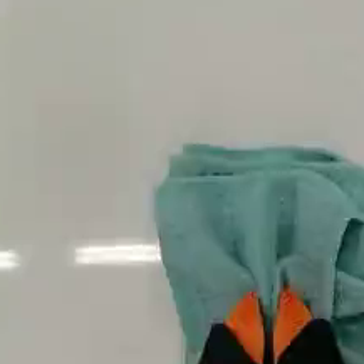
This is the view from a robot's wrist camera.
The camera sees pixel (133, 272) at a depth of 8.9 inches.
The picture puts pixel (47, 190) at a depth of 10.3 inches.
The additional distance from the camera to pixel (36, 138), beyond pixel (363, 63), is 2.2 inches.
The distance from the camera to pixel (21, 100) minus the distance to pixel (207, 141) comes out to 2.0 inches.
